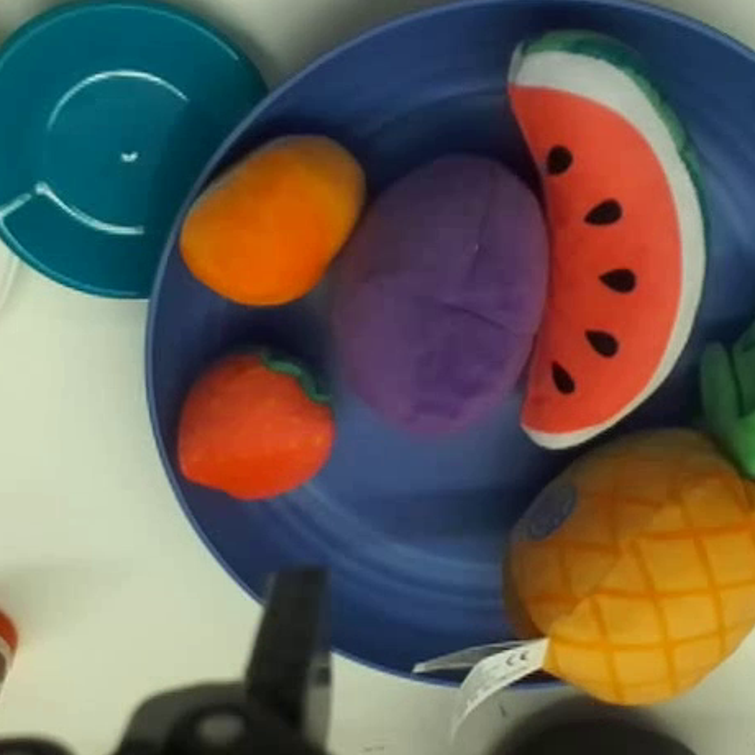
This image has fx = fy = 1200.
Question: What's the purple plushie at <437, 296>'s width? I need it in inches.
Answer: 2.5in

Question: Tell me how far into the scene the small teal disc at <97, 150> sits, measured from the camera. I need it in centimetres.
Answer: 39.0cm

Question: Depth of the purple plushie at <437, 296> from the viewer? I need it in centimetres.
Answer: 35.4cm

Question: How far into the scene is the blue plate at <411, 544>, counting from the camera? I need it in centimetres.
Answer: 46.7cm

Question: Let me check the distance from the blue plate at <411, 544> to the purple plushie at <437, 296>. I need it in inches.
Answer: 5.5in

